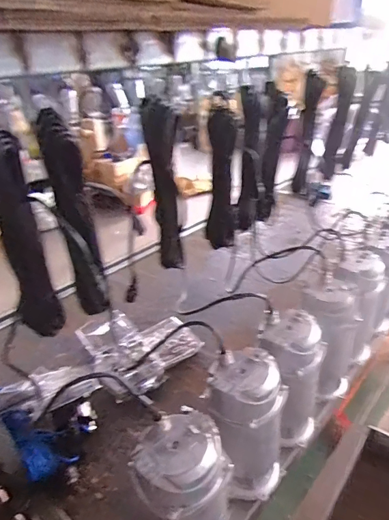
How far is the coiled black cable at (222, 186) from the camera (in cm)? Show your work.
Edge pixels: (222, 105), (220, 248)
Physical span: about 35.5 cm
Apparent span = sqrt((222 - 220)^2 + (248 - 105)^2) = 143 px
Focal length: about 380 px
Depth = focal length * physical span / apparent span = 380 * 35.5 / 143 = 94.3 cm
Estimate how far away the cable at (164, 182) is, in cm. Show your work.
Edge pixels: (156, 97), (177, 268)
Physical span: about 35.8 cm
Apparent span = sqrt((177 - 156)^2 + (268 - 97)^2) = 172 px
Depth = focal length * physical span / apparent span = 380 * 35.8 / 172 = 79.1 cm
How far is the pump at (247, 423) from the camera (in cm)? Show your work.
Edge pixels: (246, 347), (246, 500)
Physical span: about 29.0 cm
Apparent span = 500 - 347 = 153 px
Depth = focal length * physical span / apparent span = 380 * 29.0 / 153 = 72.0 cm
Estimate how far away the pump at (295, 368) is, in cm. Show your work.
Edge pixels: (282, 314), (309, 437)
Physical span: about 26.8 cm
Apparent span = sqrt((309 - 282)^2 + (437 - 314)^2) = 126 px
Depth = focal length * physical span / apparent span = 380 * 26.8 / 126 = 80.8 cm
